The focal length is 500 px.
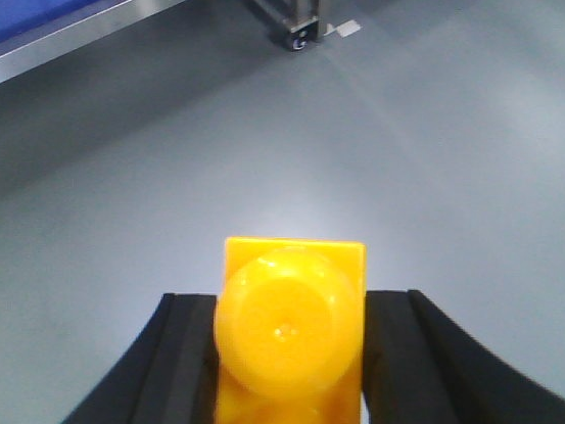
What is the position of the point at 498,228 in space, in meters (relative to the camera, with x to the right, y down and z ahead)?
(0.525, 0.040, 1.234)

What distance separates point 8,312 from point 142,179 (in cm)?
42.5

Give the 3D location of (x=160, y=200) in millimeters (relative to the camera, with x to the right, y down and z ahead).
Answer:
(-306, -28, 1283)

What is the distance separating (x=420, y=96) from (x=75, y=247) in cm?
99.9

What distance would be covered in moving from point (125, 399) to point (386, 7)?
169.8 cm

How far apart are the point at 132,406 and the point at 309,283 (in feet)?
0.130

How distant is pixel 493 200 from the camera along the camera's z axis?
126.9 centimetres

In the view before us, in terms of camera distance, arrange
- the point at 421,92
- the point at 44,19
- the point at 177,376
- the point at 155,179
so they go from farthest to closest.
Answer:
the point at 421,92 → the point at 155,179 → the point at 44,19 → the point at 177,376

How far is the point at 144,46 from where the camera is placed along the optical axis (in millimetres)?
1531

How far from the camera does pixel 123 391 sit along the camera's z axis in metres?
0.088

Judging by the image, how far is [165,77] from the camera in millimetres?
1475

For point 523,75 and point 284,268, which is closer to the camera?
point 284,268

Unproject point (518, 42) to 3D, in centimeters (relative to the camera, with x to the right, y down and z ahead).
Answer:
(71.5, -51.5, 151.9)

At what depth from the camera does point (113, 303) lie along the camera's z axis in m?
1.161

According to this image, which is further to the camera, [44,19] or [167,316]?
[44,19]

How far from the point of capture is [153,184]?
4.282ft

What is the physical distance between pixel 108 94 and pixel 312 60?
1.955 feet

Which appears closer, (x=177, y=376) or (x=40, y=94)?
(x=177, y=376)

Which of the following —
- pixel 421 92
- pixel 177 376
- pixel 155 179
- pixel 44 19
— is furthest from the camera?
pixel 421 92

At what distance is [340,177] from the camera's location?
4.301 feet

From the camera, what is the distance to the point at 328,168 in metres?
1.325

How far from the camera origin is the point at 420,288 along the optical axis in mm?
1169

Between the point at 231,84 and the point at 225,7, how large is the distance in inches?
12.67
